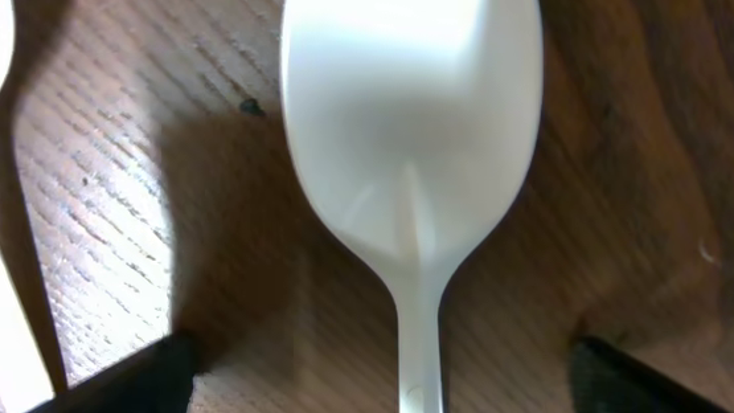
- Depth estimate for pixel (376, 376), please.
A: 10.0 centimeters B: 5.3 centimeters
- A
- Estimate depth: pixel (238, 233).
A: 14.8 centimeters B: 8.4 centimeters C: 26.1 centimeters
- B
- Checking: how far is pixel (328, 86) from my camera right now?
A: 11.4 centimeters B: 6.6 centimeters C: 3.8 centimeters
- B
